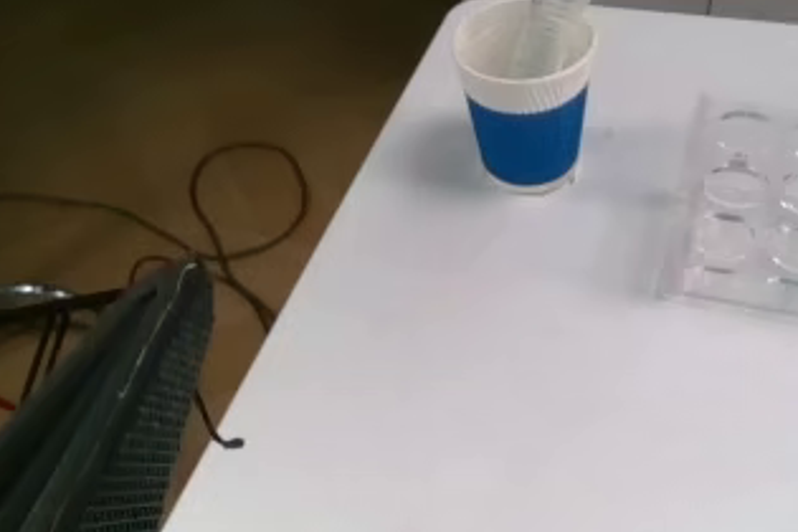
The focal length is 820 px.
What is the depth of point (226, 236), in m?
1.58
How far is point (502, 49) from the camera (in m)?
0.45
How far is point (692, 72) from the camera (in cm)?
53.5
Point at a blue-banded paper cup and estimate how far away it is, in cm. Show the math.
Position in the image: (525, 107)
Endpoints: (462, 84), (583, 103)
Apparent span = sqrt((583 - 462)^2 + (103 - 84)^2) = 122 px
Physical span: about 6.5 cm
Distance from the camera = focal length * physical span / apparent span = 820 * 6.5 / 122 = 43.7 cm
